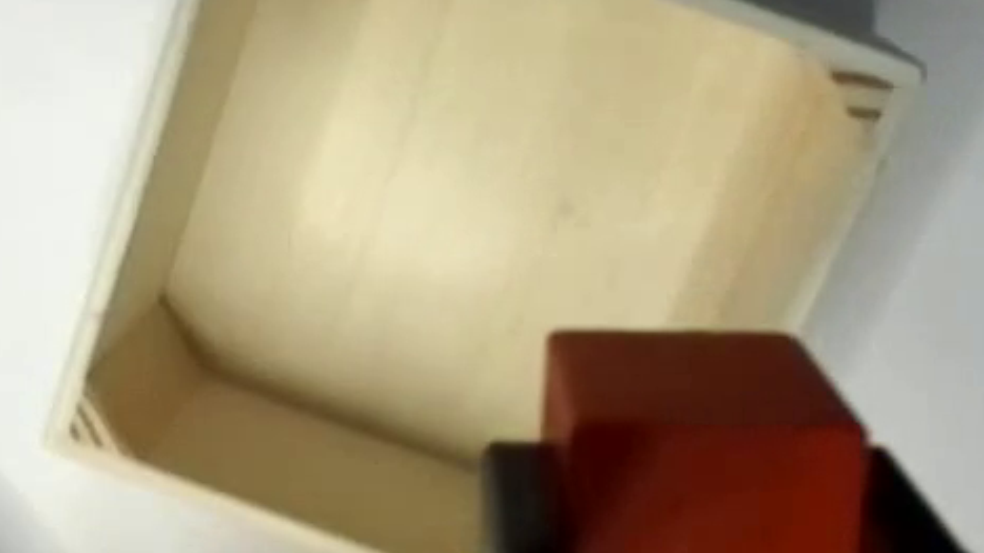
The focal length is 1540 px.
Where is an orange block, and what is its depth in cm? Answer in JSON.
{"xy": [713, 541], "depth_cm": 15.6}
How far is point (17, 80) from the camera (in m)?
0.353
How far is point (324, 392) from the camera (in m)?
0.370
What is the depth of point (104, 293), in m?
0.309
